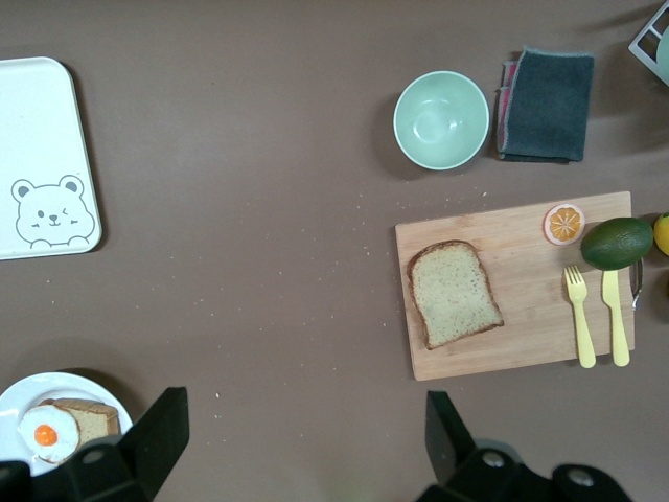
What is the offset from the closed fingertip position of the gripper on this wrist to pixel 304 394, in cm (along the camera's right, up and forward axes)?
(-3.9, -16.1, 46.4)

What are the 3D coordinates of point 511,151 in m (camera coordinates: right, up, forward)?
(0.234, 0.136, 0.538)

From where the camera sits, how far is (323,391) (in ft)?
2.055

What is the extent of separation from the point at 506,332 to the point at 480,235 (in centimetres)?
15.0

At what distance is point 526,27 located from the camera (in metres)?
0.534

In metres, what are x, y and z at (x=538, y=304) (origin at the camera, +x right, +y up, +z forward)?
(0.293, -0.076, 0.584)

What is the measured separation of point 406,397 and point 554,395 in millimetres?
229

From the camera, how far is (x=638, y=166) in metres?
0.562

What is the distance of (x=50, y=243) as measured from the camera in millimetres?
589

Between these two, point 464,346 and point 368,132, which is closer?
point 368,132

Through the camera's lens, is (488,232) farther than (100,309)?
No

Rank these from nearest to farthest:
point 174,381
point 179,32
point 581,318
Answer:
point 179,32 < point 581,318 < point 174,381

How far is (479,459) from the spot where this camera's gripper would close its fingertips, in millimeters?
76

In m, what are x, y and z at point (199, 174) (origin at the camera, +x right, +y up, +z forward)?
(-0.196, 0.112, 0.573)

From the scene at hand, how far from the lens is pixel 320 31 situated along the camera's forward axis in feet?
1.767

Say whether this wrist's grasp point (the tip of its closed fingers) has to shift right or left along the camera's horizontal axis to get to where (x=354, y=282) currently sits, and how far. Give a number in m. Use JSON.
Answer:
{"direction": "right", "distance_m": 0.037}

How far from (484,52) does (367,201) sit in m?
0.253

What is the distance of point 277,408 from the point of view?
0.633 metres

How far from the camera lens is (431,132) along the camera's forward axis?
54.7 centimetres

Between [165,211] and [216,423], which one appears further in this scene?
[216,423]

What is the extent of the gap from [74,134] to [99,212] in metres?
0.112

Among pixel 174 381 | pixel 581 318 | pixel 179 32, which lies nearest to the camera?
pixel 179 32

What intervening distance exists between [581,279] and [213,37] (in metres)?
0.610

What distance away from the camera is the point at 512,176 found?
22.33 inches

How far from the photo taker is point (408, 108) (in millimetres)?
526

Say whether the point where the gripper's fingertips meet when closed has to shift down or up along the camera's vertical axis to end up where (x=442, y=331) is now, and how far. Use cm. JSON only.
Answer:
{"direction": "down", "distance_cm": 5.5}

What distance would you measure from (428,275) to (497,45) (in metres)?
0.325
